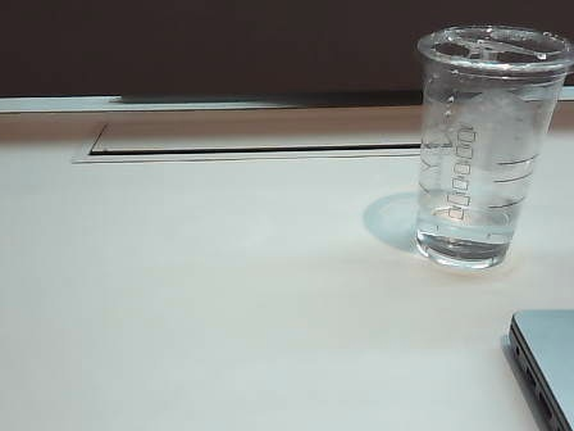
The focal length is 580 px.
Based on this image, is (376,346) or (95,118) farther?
(95,118)

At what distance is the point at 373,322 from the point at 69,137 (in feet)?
1.469

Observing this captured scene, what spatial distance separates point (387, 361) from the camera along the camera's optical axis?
33.5 cm

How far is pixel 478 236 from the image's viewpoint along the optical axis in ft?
1.329

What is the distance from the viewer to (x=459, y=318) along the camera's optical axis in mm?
368

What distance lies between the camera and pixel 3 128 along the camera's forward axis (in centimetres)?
68.8

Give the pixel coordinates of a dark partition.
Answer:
(177, 5)

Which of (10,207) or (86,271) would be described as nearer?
(86,271)

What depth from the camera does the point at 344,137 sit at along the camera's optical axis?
0.648 meters

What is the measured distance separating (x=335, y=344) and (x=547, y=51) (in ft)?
0.717

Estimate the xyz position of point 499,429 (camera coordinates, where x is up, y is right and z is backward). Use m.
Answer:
(-0.107, 0.106, -0.291)

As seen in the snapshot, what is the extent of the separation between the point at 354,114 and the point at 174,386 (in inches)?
18.80

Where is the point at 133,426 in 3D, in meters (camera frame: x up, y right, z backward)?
(-0.109, -0.079, -0.295)

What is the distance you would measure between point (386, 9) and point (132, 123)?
321 mm

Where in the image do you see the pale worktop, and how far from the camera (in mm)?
(113, 313), 378 mm

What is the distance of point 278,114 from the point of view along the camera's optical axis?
0.722m

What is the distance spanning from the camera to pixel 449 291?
39.3 centimetres

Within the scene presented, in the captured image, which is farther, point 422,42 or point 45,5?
point 45,5

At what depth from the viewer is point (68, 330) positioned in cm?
36.3

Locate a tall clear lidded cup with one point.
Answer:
(484, 159)
